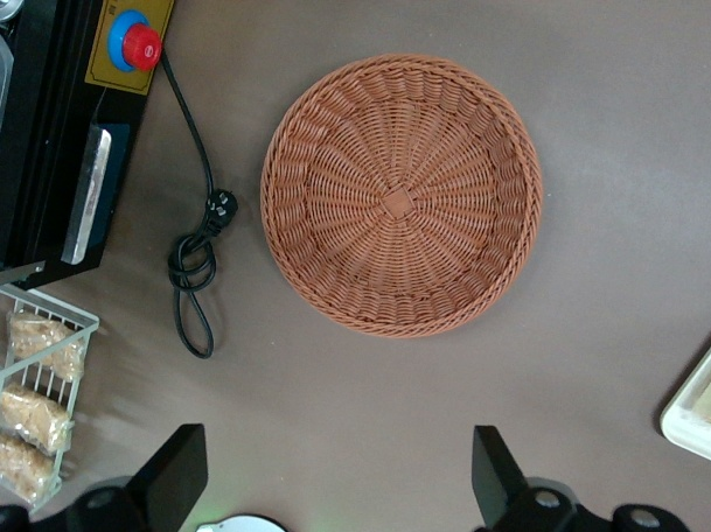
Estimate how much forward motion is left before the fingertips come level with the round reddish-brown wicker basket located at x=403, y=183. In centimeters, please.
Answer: 36.1cm
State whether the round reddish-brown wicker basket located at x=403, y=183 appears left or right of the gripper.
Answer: Right
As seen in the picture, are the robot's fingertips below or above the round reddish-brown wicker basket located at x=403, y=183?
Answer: Below
